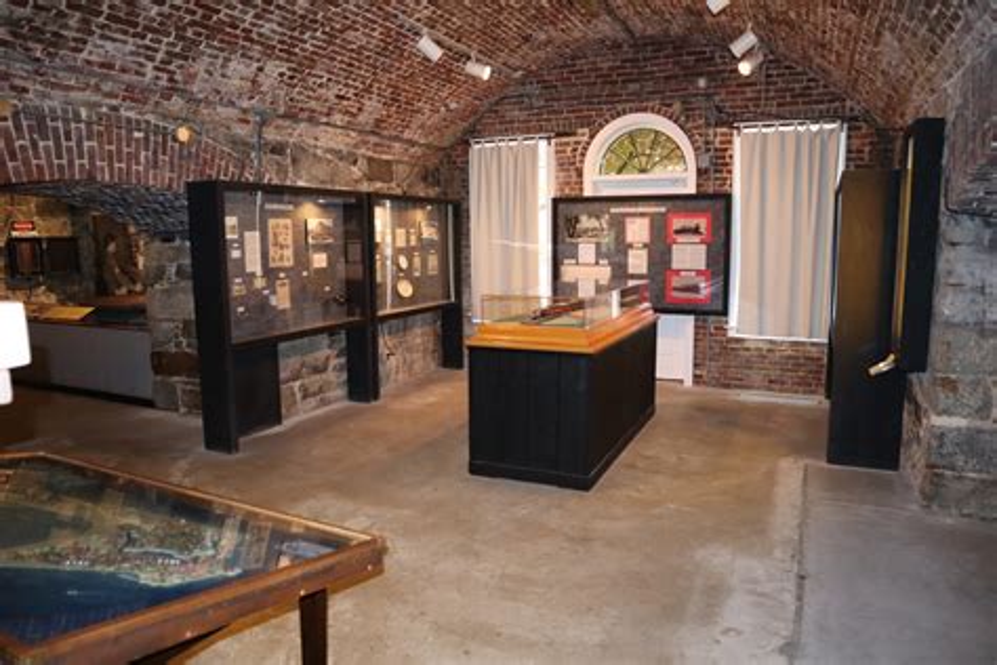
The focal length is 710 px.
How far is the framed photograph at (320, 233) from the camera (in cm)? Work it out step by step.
Edges: (305, 231), (334, 231)
Physical size ≈ 26.7 cm
Size in the image = 334 - 305 = 29 px
Depth = focal length * physical size / size in the image = 710 * 26.7 / 29 = 653.7 cm
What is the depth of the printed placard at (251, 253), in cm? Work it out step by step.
Edges: (251, 230), (253, 273)
Physical size ≈ 35.2 cm
Size in the image = sqrt((253 - 251)^2 + (273 - 230)^2) = 43 px
Depth = focal length * physical size / size in the image = 710 * 35.2 / 43 = 581.2 cm
